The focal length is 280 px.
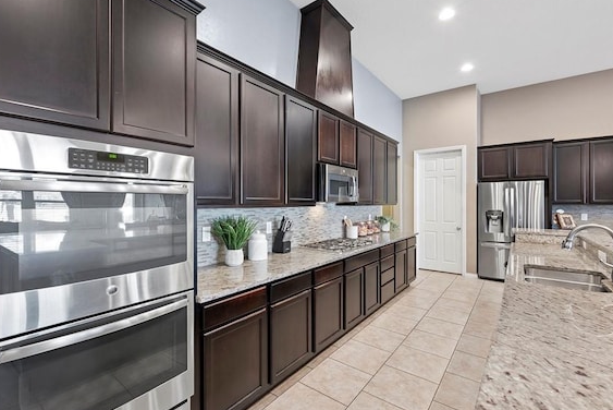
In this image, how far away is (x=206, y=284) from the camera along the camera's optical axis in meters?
1.79

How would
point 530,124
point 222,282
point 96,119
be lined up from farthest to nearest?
point 530,124 > point 222,282 > point 96,119

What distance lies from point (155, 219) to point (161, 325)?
0.53 metres

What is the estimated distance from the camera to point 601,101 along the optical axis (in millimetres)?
4822

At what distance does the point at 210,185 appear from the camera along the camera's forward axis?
1960mm

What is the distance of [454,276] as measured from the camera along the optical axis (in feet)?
17.9

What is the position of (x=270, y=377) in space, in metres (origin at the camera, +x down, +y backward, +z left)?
(1.23, -2.05, 0.26)

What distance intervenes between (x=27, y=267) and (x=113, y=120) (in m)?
0.66

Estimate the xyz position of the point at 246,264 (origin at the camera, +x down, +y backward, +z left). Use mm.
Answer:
(483, -2318, 492)

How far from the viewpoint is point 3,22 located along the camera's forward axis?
94 cm

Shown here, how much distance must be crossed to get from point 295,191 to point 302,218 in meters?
0.78

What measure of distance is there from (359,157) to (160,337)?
126 inches

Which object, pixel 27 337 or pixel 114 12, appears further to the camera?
pixel 114 12

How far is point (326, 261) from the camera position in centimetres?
255

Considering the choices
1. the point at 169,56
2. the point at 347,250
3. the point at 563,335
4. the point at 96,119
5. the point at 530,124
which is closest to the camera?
the point at 563,335

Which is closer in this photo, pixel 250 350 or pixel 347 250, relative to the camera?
pixel 250 350

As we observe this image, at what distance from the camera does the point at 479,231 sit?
17.2ft

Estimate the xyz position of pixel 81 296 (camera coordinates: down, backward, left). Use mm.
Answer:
(364, -1121, 906)

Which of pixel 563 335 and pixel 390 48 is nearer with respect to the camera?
pixel 563 335

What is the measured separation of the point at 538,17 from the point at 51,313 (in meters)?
5.12

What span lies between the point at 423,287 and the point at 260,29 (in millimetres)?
4393

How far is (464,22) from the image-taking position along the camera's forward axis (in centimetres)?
347

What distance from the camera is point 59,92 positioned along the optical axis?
3.53ft
